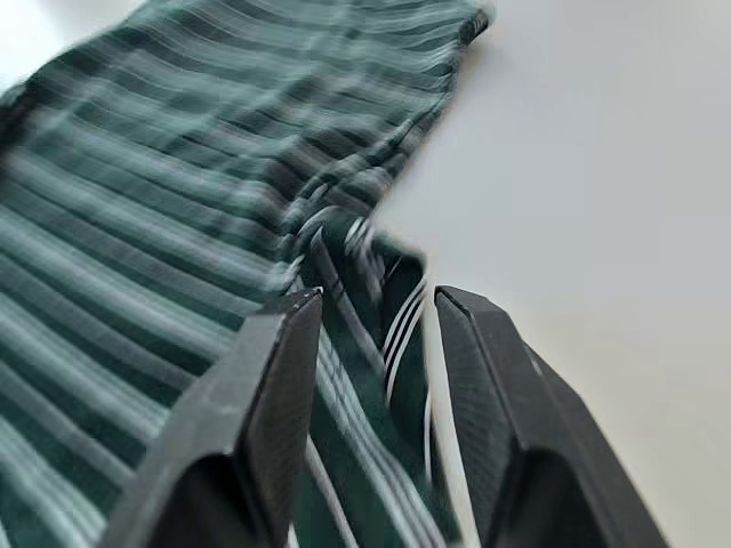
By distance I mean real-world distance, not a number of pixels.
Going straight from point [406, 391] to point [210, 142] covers 18.1cm.
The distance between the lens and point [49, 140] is 22.4cm.
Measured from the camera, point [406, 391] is 13.0cm away.
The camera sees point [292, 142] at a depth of 19.3cm.
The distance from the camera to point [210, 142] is 20.5cm.
